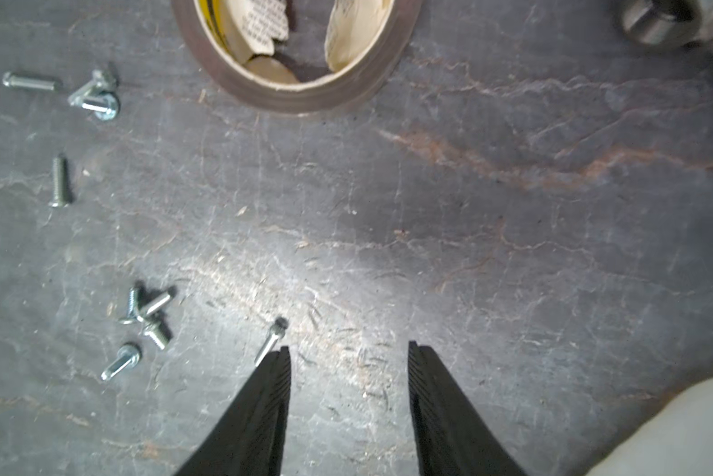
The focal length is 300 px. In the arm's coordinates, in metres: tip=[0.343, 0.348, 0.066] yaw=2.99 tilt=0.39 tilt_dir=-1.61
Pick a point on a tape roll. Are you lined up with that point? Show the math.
Tape roll: pixel (342, 90)
Where the gripper would land: (355, 303)
Gap right in the picture: about -0.005 m
Gap up in the picture: about 0.088 m
Picture right, in the arm's axes = (cos(yaw), sin(yaw)) = (cos(2.99), sin(2.99)) = (-0.989, 0.151)
Picture up, in the arm's axes = (-sin(yaw), cos(yaw)) = (-0.151, -0.989)
Move = gap right * picture right + gap up * picture up = -0.005 * (-0.989, 0.151) + 0.088 * (-0.151, -0.989) = (-0.008, -0.088) m
Goal = tip + move = (0.343, 0.348) + (-0.008, -0.088) = (0.335, 0.260) m
Distance to move = sqrt((-0.008)^2 + (-0.088)^2) = 0.088 m
Lined up (within 0.02 m)? 0.088 >= 0.02, so no
